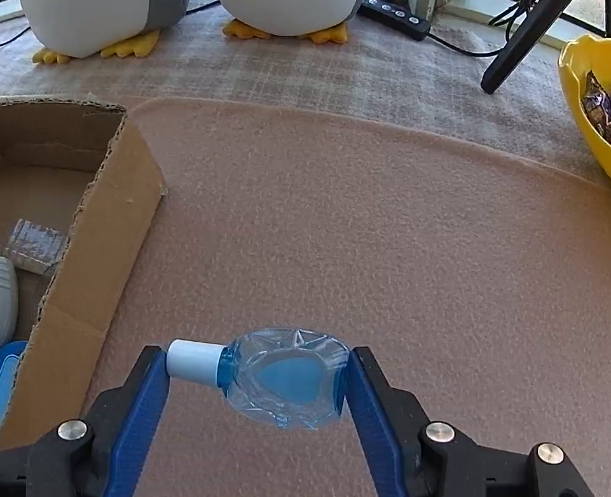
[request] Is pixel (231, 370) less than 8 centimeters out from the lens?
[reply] no
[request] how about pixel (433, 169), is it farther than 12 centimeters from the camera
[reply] yes
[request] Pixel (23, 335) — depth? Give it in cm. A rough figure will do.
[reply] 18
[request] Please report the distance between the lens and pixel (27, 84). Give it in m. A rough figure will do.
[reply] 0.29
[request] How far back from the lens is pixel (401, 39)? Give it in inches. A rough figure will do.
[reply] 12
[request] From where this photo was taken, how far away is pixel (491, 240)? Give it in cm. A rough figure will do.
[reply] 21
